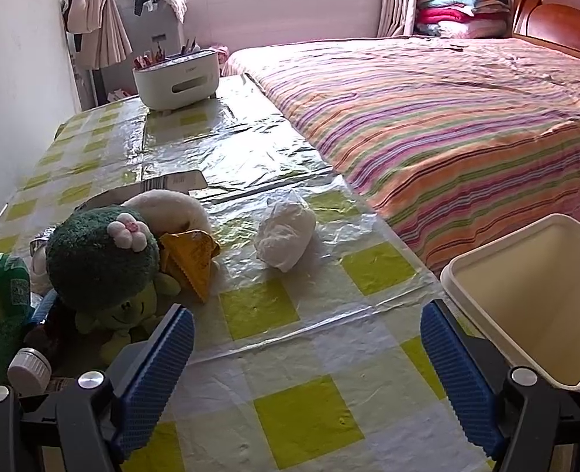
depth check: point (58,149) beyond point (80,14)?
Nope
Point (472,240) — depth (mm)? No need to be exact. Number only.
511
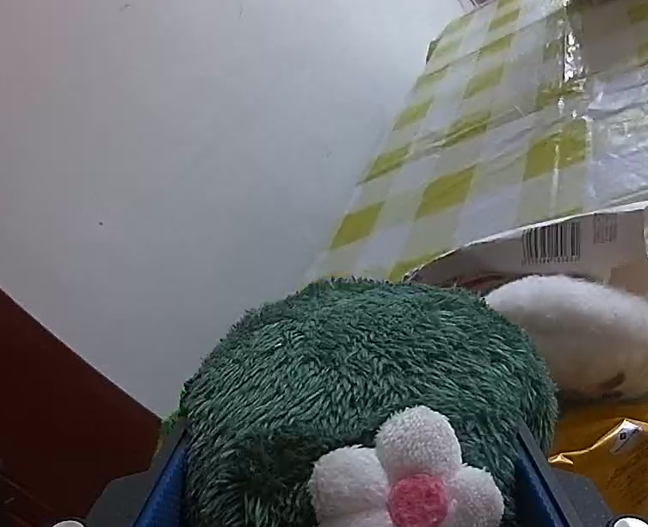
depth check: point (178,207) beyond point (575,449)?
Yep
Point (91,476) — depth (mm)? No need to be exact. Number only.
400
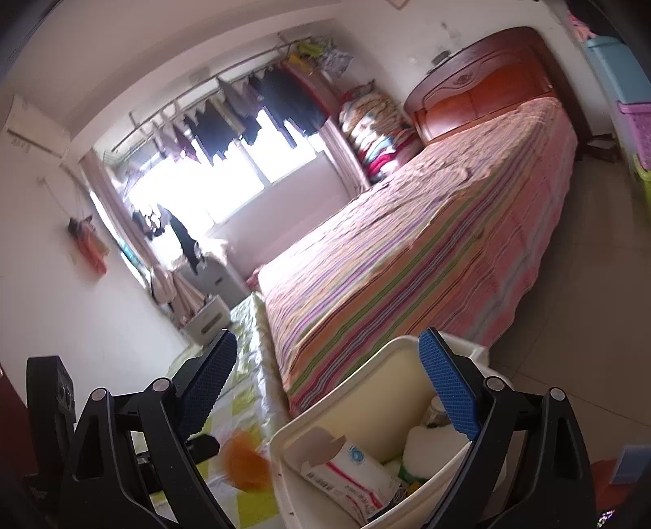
depth check: point (360,108) beyond point (311,295)?
Yep
Point (324,407) — depth (mm)? No need to be exact. Number only.
233
